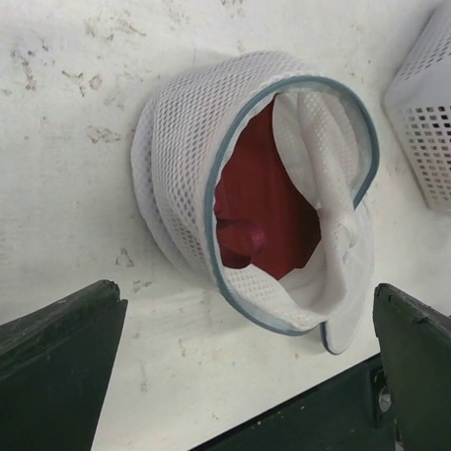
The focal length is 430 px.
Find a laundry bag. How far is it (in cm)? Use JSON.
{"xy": [255, 147], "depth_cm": 31.7}
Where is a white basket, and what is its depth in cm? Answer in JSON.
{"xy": [426, 103], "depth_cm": 45.0}
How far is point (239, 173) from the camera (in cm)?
30.0
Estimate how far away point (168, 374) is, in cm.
30.2
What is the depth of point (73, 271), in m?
0.26
